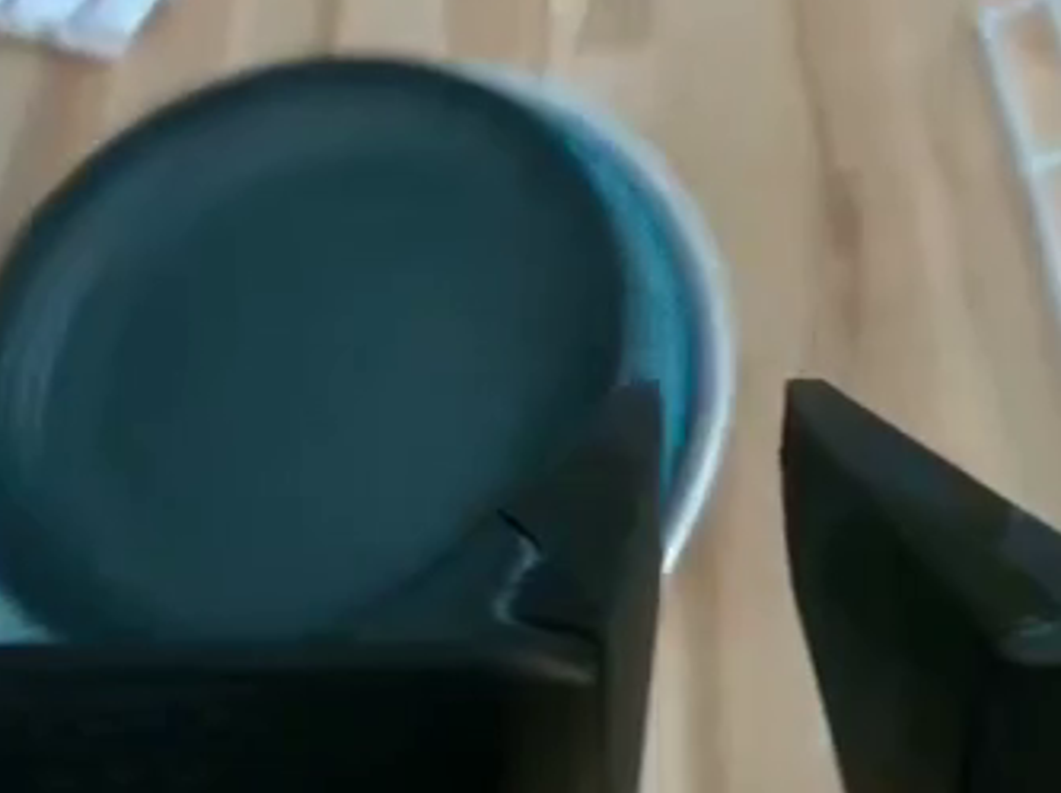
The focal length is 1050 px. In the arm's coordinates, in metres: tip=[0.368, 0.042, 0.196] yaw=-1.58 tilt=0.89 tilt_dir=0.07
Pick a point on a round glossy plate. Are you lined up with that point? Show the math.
Round glossy plate: pixel (294, 345)
Where the gripper would land if it went straight down: (762, 689)
Gap right in the image: about -0.138 m
Gap up in the image: about 0.094 m
Image right, in the arm's axes = (cos(yaw), sin(yaw)) = (cos(-1.58), sin(-1.58)) = (-0.009, -1.000)
Image up, in the arm's axes = (-sin(yaw), cos(yaw)) = (1.000, -0.009)
Move = gap right * image right + gap up * image up = -0.138 * (-0.009, -1.000) + 0.094 * (1.000, -0.009) = (0.095, 0.137) m
New position = tip + move = (0.368, 0.042) + (0.095, 0.137) = (0.463, 0.179) m
Length of the move = sqrt(0.095^2 + 0.137^2) = 0.167 m
Lined up (within 0.02 m)? 0.167 >= 0.02, so no
